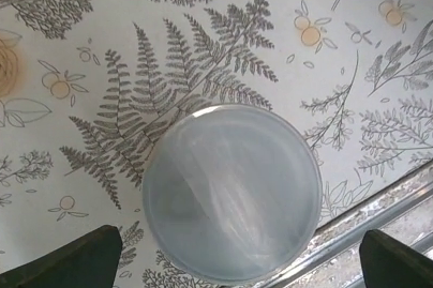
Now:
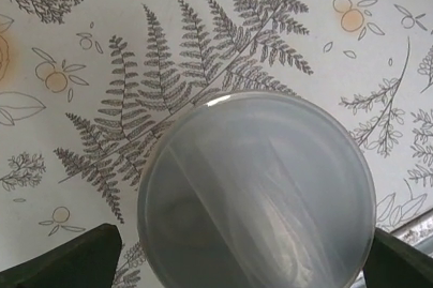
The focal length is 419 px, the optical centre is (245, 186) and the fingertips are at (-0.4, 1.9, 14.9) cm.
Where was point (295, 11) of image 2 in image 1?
[262, 28]
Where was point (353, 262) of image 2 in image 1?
[304, 232]
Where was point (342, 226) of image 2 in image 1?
[297, 206]
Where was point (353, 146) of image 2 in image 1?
[305, 146]
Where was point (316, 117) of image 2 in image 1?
[277, 124]
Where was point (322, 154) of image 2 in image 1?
[280, 152]
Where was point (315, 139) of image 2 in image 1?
[275, 141]
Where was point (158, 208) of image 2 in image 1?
[158, 195]
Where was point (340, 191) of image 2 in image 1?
[295, 180]
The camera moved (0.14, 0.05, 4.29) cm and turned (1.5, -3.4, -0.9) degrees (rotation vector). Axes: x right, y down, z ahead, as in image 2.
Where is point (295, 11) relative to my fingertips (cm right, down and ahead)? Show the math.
Match in image 1: (262, 28)
Lens distortion: small
Without the rotation = (262, 28) rotated by (-1.5, 3.4, 0.9) degrees = (289, 40)
Parallax in y = 40 − 11 = 29 px
Pixels from centre = 40 − 186 = -146 px
Depth = (focal length × move down − pixels from centre × move ahead) / parallax = (419 × 0.05 − (-146) × 4.29) / 29 = (20.95 − (-626.34)) / 29 = 647.29 / 29 = 22.3 cm
Right of the camera = (x − centre x) × depth / focal length = (295 − 245) × 22.3 / 419 = 2.7 cm
Down from the camera = (y − centre y) × depth / focal length = (11 − 186) × 22.3 / 419 = -9.3 cm
From the fingertips = (right, down, depth) − fingertips = (2.7, -9.3, 22.3) − (-0.4, 1.9, 14.9) = (3.1, -11.2, 7.4) cm
Between the fingers? no
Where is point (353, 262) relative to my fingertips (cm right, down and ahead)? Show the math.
Match in image 1: (304, 232)
Lens distortion: small
Without the rotation = (304, 232) rotated by (-1.5, 3.4, 0.9) degrees = (329, 245)
Parallax in x = 329 − 353 = -24 px
Pixels from centre = 329 − 245 = 84 px
Depth = (focal length × move right − pixels from centre × move ahead) / parallax = (419 × 0.14 − 84 × 4.29) / (-24) = (58.66 − 360.36) / (-24) = -301.7 / (-24) = 12.6 cm
Right of the camera = (x − centre x) × depth / focal length = (353 − 245) × 12.6 / 419 = 3.2 cm
Down from the camera = (y − centre y) × depth / focal length = (262 − 186) × 12.6 / 419 = 2.3 cm
From the fingertips = (right, down, depth) − fingertips = (3.2, 2.3, 12.6) − (-0.4, 1.9, 14.9) = (3.6, 0.4, -2.3) cm
Between the fingers? maybe
